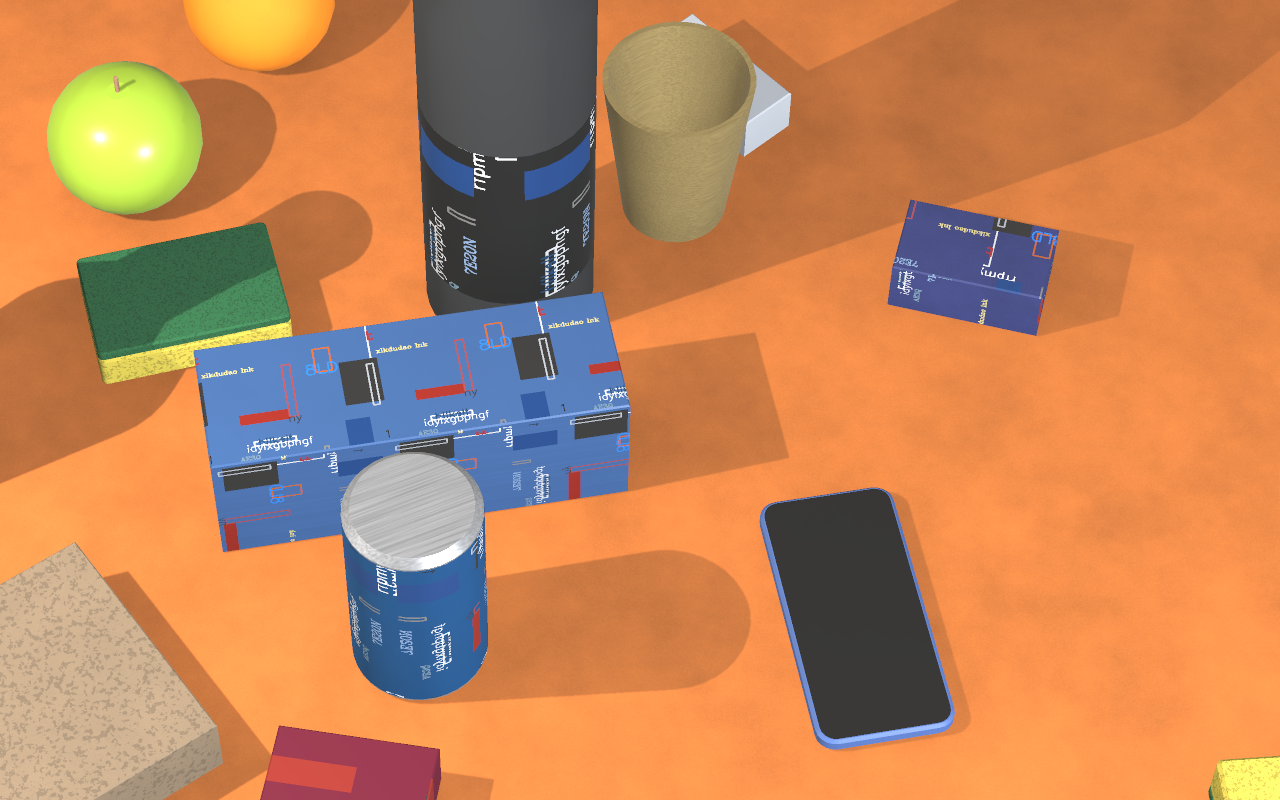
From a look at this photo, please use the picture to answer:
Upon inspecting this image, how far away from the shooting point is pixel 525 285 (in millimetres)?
1710

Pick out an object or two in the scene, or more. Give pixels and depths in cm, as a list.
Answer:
- cup (677,98): 179.2 cm
- can (416,574): 153.4 cm

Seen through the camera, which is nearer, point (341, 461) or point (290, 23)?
point (341, 461)

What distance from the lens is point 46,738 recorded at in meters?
1.569

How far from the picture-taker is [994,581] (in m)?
1.675

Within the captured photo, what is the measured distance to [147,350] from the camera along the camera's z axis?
1.720 metres

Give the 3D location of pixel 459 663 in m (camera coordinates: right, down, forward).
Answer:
(-0.086, 0.126, 1.609)

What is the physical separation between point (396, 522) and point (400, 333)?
0.501 ft

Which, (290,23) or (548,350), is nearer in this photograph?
(548,350)

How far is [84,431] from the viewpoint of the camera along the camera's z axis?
1.717 m

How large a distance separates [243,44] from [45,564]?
1.112ft

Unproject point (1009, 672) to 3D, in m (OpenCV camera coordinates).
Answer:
(0.180, 0.133, 1.644)

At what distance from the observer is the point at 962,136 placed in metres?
1.846

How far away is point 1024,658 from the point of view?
164.9cm

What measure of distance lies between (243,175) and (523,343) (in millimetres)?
239

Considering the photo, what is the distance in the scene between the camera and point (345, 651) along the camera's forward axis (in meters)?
1.643

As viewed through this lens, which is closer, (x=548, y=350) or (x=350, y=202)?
(x=548, y=350)

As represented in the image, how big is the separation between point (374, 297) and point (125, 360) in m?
0.137
